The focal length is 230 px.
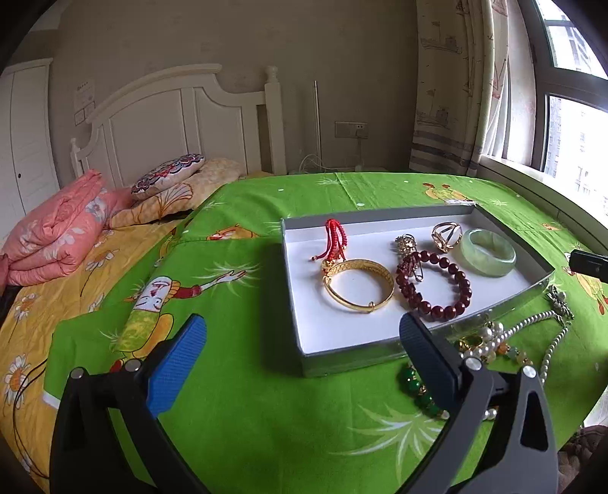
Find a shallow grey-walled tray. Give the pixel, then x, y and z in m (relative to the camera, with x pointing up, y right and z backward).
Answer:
(380, 355), at (-0.067, 0.049, -0.133)

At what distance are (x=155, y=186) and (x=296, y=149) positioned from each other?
702mm

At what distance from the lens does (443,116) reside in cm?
72.5

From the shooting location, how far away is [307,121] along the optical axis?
105.4 centimetres

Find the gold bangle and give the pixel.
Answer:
(358, 286)

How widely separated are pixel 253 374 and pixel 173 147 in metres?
1.31

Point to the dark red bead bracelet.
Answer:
(434, 286)

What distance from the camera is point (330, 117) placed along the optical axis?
3.420ft

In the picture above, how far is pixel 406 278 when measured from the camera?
192 millimetres

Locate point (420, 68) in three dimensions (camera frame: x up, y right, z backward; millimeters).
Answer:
(815, 524, -718)

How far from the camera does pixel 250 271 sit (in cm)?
23.7

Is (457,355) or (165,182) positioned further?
(165,182)

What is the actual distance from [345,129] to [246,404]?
121.9 centimetres

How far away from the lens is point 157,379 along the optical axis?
6.0 cm

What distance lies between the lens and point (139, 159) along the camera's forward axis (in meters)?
1.07

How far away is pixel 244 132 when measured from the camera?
1045 mm

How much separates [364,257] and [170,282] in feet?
0.70

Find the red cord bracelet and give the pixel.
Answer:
(334, 238)

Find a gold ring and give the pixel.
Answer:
(447,236)

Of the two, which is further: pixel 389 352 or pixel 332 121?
pixel 332 121

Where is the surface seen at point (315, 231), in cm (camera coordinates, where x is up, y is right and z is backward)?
(2.2, 1.4, -27.1)

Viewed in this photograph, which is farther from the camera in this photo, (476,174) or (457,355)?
(476,174)
